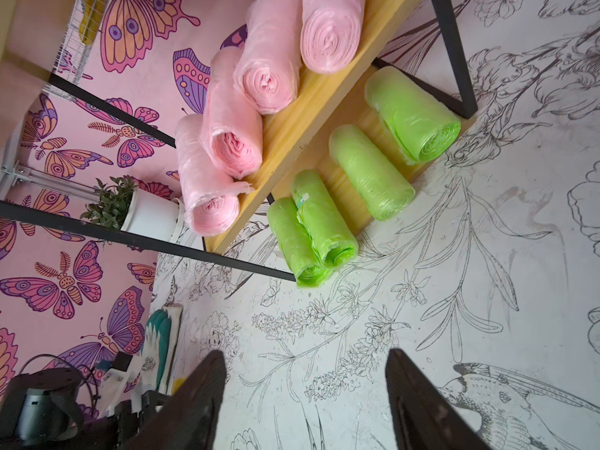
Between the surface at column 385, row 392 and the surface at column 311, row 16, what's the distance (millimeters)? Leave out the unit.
334
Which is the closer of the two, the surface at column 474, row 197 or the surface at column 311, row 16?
surface at column 311, row 16
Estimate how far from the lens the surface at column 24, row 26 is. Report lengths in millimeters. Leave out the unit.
144
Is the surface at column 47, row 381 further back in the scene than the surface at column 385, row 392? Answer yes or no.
Yes.
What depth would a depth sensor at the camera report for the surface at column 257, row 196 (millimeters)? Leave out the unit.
237
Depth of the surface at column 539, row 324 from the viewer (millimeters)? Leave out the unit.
213
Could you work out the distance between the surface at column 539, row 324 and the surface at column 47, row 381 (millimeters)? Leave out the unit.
539
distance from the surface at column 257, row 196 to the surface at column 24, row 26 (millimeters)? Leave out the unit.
170
